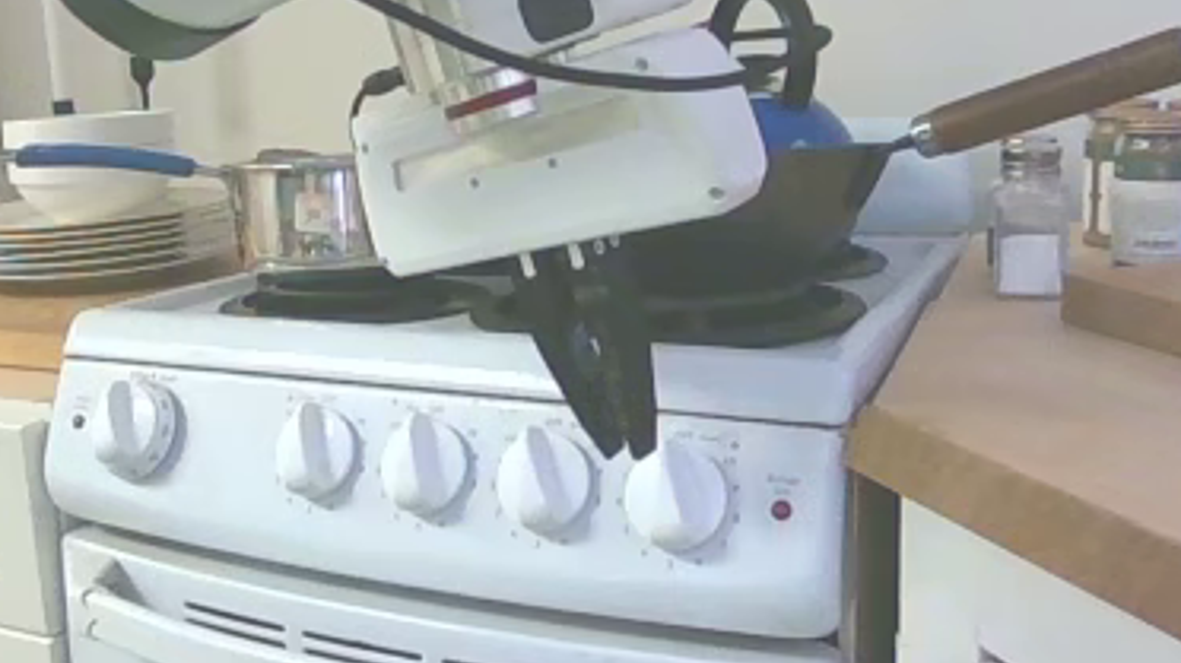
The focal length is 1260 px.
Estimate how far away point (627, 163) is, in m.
0.495
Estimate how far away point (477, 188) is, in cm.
55.1
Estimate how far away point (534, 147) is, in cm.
52.7
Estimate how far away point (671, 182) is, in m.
0.484
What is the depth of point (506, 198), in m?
0.541
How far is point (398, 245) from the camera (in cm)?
59.3
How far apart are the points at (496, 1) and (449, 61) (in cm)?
3.3
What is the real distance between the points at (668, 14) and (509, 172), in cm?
9.7
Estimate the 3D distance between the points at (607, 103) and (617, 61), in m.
0.025
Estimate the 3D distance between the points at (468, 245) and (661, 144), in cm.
11.8
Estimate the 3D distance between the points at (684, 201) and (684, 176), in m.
0.010
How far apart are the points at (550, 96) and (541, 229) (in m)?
0.060
